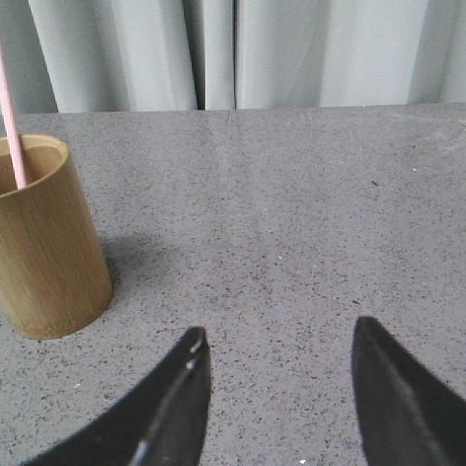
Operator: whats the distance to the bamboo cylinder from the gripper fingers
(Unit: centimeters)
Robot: 24.7 centimetres
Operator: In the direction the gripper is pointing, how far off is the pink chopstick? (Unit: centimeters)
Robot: 23.7 centimetres
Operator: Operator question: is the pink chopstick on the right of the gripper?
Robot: no
